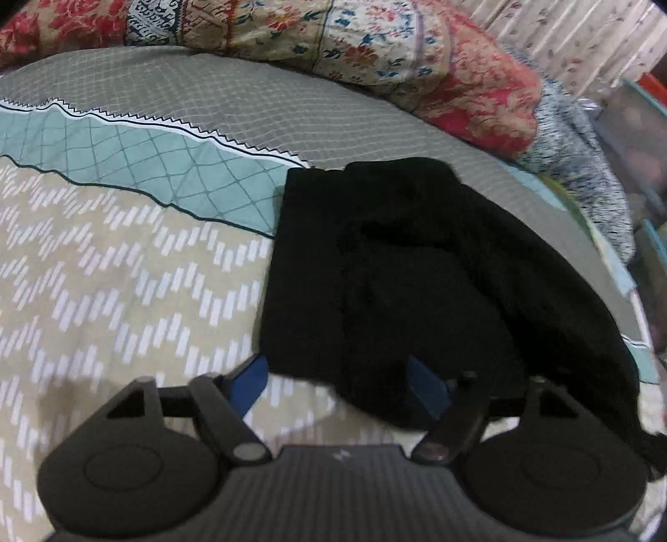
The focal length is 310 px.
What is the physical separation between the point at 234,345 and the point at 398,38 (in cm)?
38.4

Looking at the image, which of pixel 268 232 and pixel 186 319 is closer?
pixel 186 319

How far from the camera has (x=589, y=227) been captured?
0.478 m

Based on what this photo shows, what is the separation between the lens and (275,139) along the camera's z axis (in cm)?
24.1

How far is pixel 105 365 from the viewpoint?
11.1cm

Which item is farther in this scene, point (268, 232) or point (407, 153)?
point (407, 153)

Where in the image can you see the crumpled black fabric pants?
(417, 267)

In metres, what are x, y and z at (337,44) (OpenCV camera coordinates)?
(-0.005, -0.285, 0.286)

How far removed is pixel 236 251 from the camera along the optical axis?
17.5 centimetres

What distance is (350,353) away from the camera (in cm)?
15.6

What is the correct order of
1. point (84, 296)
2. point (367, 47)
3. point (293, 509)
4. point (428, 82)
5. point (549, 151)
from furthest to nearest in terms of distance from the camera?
point (549, 151), point (428, 82), point (367, 47), point (84, 296), point (293, 509)

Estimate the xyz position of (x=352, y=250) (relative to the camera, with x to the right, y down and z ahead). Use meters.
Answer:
(0.006, -0.021, 0.192)

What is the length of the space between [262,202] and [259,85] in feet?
0.580

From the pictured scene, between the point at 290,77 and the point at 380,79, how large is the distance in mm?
117

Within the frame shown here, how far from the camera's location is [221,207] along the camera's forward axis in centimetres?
18.6

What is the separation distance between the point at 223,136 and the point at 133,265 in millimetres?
135

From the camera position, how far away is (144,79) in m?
0.217

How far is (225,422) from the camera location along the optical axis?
6.9 cm
